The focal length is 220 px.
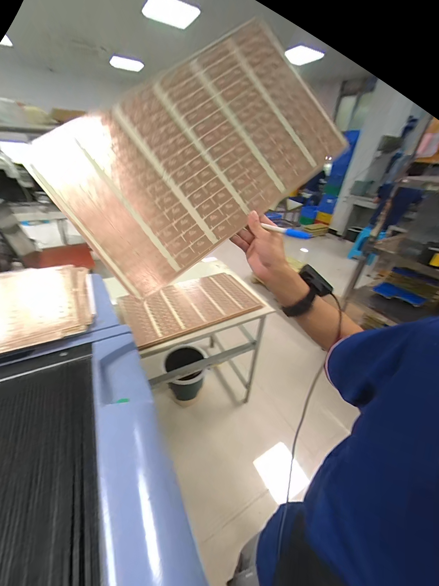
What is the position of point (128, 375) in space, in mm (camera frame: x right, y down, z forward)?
(-168, 153, 403)

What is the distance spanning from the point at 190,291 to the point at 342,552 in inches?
31.50

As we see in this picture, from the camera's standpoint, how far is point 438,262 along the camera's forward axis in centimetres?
98.7

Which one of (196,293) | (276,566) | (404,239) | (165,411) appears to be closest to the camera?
(276,566)

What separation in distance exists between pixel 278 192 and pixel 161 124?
9.51 inches

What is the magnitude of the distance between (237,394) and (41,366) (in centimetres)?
118.0

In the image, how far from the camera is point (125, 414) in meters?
0.347

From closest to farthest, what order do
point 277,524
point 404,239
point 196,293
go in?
1. point 277,524
2. point 196,293
3. point 404,239

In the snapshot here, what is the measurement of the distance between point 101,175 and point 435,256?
1.332m

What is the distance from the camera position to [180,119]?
0.393m

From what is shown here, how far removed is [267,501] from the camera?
97.0 cm

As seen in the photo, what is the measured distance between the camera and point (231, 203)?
404 millimetres

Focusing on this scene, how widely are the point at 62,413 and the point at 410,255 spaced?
150.5 cm

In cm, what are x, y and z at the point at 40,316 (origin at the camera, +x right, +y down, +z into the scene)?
(-38.4, 5.1, 46.9)

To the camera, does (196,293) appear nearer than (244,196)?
No

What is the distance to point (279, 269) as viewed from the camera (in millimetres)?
384

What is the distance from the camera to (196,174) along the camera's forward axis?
385mm

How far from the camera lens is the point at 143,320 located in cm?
79.8

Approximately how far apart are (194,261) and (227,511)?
109.1cm

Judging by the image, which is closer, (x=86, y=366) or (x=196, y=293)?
(x=86, y=366)

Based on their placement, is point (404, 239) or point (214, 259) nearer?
point (214, 259)

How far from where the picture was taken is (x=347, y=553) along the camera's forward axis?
0.276 m

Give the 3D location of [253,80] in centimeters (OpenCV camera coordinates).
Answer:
(6.2, -39.0, 40.2)
